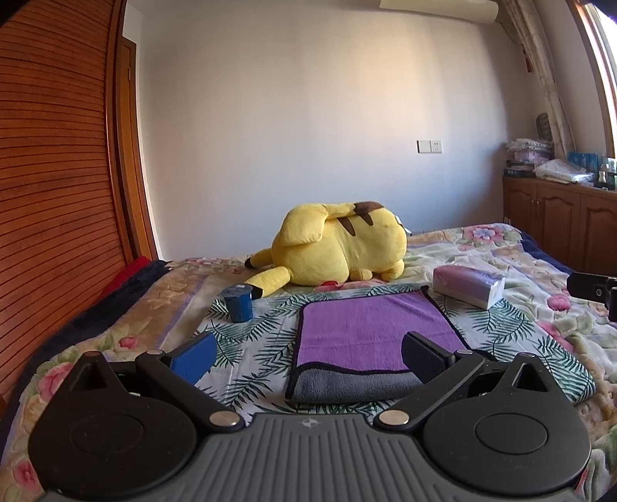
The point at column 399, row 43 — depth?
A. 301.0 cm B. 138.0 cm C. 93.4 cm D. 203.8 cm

B

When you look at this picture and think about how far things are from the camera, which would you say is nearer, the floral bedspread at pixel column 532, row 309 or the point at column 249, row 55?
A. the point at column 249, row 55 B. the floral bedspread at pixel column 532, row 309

B

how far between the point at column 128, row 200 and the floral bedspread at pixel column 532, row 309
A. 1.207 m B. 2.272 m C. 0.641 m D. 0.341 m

A

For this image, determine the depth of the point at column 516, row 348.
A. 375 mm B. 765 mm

A

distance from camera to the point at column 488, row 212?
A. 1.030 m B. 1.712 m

B

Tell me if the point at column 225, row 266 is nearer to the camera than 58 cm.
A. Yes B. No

B

